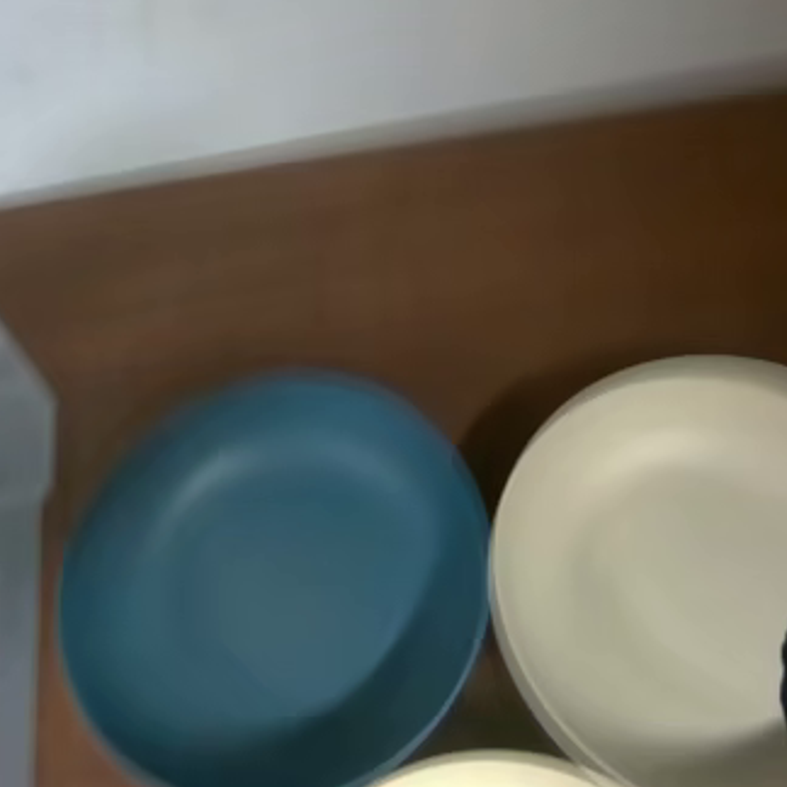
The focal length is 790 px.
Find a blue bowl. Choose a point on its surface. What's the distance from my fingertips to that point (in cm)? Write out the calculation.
Where the fingertips would meet: pixel (365, 663), depth ≈ 9.5 cm
Blue bowl: pixel (273, 606), depth ≈ 40.2 cm
Ahead = object depth - fingertip depth = 40.2 - 9.5 = 30.7 cm
Right of the fingertips ≈ -4.8 cm
Down from the fingertips ≈ 8.4 cm
Total distance = √(ahead² + right² + down²) = √(30.7² + (-4.8)² + 8.4²) = 32.2 cm
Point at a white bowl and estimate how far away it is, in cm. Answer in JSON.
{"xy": [727, 499], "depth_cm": 39.9}
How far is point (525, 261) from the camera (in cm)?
48.8
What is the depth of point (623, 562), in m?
0.391
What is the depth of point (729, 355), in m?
0.439
